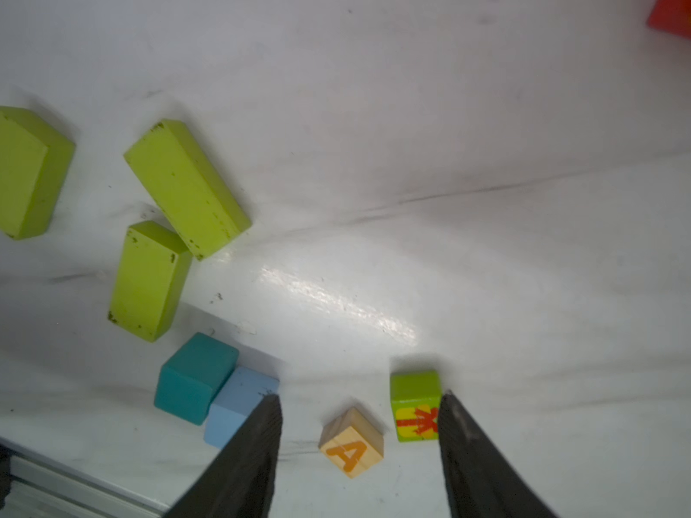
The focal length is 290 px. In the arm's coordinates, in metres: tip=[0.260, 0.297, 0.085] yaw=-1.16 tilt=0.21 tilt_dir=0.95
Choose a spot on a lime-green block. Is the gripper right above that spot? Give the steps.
Lime-green block: pixel (167, 160)
Where the gripper would land: (369, 301)
Gap right in the image ~ -0.097 m
Gap up in the image ~ 0.072 m
Image right, in the arm's axes = (cos(yaw), sin(yaw)) = (cos(-1.16), sin(-1.16)) = (0.399, -0.917)
Image up, in the arm's axes = (-sin(yaw), cos(yaw)) = (0.917, 0.399)
Move = gap right * image right + gap up * image up = -0.097 * (0.399, -0.917) + 0.072 * (0.917, 0.399) = (0.027, 0.118) m
Target = tip + move = (0.260, 0.297) + (0.027, 0.118) = (0.287, 0.415) m
Distance to move = sqrt(0.027**2 + 0.118**2) = 0.121 m
Lined up (within 0.02 m)? 0.121 >= 0.02, so no
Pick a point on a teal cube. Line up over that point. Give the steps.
Teal cube: pixel (196, 371)
Where the gripper would land: (369, 301)
Gap right in the image ~ -0.094 m
Gap up in the image ~ -0.033 m
Image right, in the arm's axes = (cos(yaw), sin(yaw)) = (cos(-1.16), sin(-1.16)) = (0.399, -0.917)
Image up, in the arm's axes = (-sin(yaw), cos(yaw)) = (0.917, 0.399)
Move = gap right * image right + gap up * image up = -0.094 * (0.399, -0.917) + (-0.033) * (0.917, 0.399) = (-0.068, 0.073) m
Target = tip + move = (0.260, 0.297) + (-0.068, 0.073) = (0.192, 0.370) m
Distance to move = sqrt((-0.068)**2 + 0.073**2) = 0.100 m
Lined up to begin with (within 0.02 m)? 0.100 >= 0.02, so no
